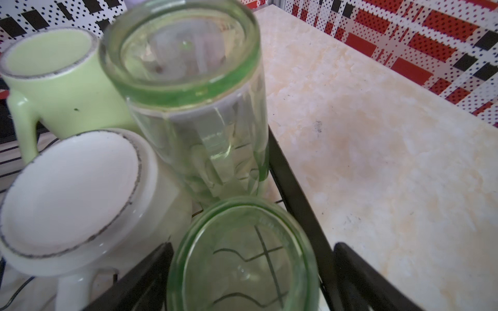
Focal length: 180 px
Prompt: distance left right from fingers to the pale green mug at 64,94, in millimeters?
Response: left 124 mm

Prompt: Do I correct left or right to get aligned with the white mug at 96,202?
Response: left

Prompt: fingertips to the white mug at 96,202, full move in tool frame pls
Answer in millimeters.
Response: left 86 mm, then up 22 mm, then forward 12 mm

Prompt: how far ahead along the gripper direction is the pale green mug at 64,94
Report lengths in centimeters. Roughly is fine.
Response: 6 cm

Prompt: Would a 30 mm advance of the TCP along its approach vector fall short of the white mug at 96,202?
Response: no

